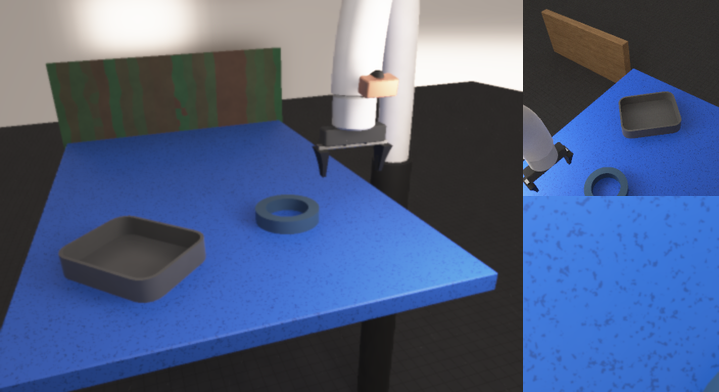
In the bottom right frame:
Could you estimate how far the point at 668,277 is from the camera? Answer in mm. 242 millimetres or so.
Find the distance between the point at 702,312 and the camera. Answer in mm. Maybe 246 millimetres.
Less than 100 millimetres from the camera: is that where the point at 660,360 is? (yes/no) No
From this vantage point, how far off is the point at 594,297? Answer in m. 0.246 metres, roughly.
